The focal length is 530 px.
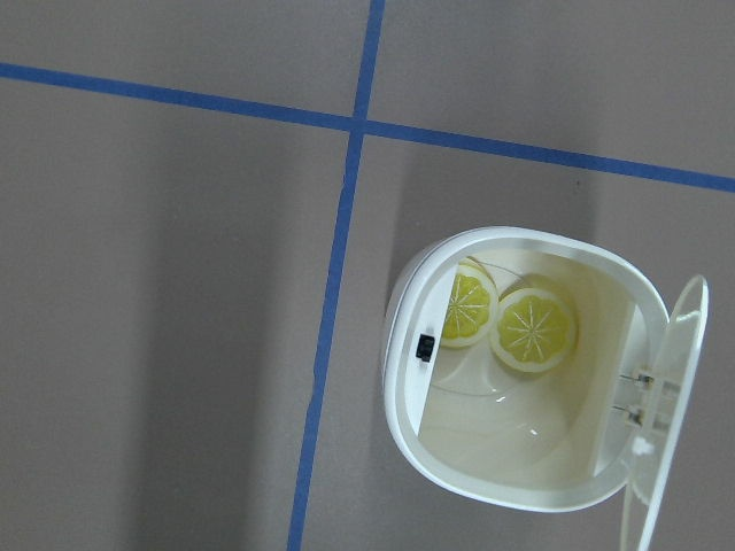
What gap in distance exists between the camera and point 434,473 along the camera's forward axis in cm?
26.1

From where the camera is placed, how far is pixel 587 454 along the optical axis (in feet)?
0.94

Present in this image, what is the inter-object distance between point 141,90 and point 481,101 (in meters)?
0.24

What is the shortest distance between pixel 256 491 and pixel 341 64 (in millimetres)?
317

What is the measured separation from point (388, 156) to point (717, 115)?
0.24m

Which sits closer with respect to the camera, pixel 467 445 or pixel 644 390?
pixel 644 390

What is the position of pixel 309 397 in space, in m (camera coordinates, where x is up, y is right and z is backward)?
(-0.091, -0.043, -0.390)

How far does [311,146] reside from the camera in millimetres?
379

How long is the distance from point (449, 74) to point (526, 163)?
0.09 meters

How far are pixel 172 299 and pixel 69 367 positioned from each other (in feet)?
0.30

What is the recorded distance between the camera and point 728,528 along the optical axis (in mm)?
400

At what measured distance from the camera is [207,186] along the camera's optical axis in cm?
37.9

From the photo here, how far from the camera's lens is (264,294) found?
1.263ft

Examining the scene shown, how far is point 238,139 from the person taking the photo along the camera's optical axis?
1.240 feet

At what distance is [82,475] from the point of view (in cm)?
39.0

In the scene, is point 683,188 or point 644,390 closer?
point 644,390

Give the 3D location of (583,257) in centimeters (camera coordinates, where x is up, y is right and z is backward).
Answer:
(0.8, 10.2, -25.1)

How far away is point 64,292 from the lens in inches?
15.06

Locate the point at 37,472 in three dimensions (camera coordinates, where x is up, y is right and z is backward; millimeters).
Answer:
(-147, -244, -389)

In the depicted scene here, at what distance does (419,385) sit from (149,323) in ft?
0.73
